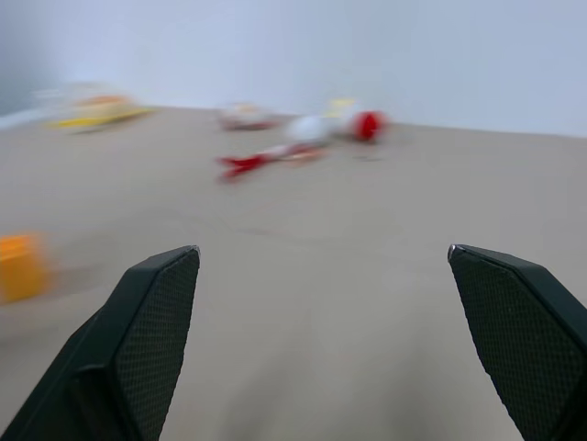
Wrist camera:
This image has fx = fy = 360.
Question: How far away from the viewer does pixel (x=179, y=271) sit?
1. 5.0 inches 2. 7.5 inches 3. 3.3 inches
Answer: 3

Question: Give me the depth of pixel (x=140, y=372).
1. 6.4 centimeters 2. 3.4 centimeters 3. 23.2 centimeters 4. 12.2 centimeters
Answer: 1

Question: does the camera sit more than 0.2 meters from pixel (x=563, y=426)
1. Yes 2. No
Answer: 2

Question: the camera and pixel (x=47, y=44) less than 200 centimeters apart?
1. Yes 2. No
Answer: 1

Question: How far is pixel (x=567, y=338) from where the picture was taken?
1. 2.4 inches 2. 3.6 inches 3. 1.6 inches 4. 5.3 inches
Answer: 1

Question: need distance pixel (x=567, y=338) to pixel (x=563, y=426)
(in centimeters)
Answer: 1.7 centimeters.

